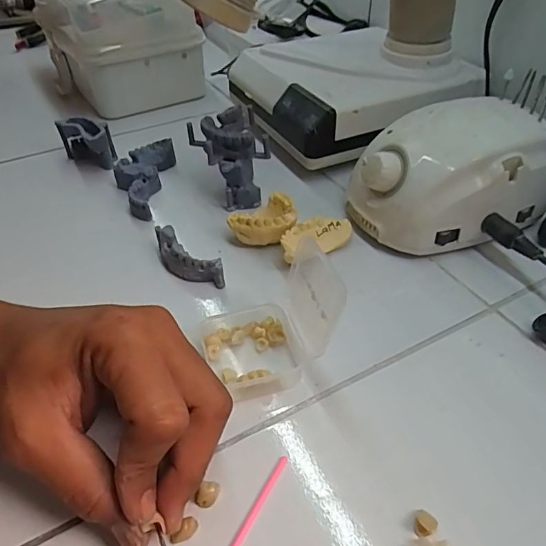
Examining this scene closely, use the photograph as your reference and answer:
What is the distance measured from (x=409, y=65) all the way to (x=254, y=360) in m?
0.331

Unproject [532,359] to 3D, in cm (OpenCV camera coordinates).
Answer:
(16.0, 5.3, 27.7)

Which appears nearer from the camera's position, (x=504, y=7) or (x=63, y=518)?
(x=63, y=518)

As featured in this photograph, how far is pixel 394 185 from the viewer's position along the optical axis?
0.334 m

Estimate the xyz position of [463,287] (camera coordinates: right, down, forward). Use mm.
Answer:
(136, 11, 322)

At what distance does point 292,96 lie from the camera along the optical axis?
43.0 cm

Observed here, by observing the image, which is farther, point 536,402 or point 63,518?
point 536,402

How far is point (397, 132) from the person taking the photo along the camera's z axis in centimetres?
34.8

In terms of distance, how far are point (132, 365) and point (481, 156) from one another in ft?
0.880

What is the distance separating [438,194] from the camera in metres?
0.315

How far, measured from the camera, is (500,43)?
1.393ft

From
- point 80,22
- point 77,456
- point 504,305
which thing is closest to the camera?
point 77,456

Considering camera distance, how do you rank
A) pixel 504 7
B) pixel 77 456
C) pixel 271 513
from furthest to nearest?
pixel 504 7, pixel 271 513, pixel 77 456

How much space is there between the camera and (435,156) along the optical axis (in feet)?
1.061

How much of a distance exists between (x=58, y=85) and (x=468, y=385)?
2.026 feet

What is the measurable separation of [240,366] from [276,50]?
0.370 metres

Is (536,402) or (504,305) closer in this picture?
(536,402)

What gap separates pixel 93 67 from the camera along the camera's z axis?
0.496 metres

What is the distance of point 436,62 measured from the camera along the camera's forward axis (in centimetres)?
42.9

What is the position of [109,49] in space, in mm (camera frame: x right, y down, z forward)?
(-180, -245, 494)

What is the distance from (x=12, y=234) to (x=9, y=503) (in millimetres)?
378

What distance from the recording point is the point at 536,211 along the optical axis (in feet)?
1.155

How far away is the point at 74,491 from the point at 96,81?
17.96 inches
